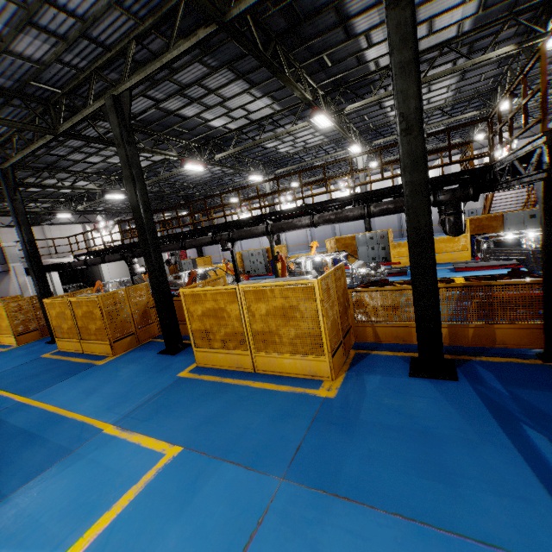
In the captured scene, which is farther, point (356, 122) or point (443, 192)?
point (356, 122)

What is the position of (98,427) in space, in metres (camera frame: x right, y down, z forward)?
(-3.67, 3.13, 5.71)

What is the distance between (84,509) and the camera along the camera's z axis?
385 cm

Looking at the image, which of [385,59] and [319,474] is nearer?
[319,474]

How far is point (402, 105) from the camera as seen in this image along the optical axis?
483 centimetres

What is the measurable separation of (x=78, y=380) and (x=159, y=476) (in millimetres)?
5753

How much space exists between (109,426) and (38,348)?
395 inches

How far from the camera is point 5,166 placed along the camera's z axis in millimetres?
12055

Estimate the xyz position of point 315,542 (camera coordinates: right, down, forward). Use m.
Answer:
(0.42, 2.86, 2.95)

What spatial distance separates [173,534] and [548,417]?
5342 mm

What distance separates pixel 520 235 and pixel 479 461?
875 cm

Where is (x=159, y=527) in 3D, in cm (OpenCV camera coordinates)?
(-143, 311, 341)

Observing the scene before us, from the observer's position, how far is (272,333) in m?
6.40

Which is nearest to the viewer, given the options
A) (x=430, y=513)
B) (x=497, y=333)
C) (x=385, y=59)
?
(x=430, y=513)

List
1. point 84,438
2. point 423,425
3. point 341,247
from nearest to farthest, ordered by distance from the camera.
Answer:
point 423,425
point 84,438
point 341,247

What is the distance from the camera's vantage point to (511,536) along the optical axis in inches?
107

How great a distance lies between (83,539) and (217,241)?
10667 mm

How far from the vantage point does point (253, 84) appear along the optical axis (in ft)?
35.7

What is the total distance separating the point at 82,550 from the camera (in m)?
3.29

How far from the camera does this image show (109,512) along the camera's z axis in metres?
3.73

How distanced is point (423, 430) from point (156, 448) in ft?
14.5

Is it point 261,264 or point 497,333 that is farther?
point 261,264

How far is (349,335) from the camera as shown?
7281mm
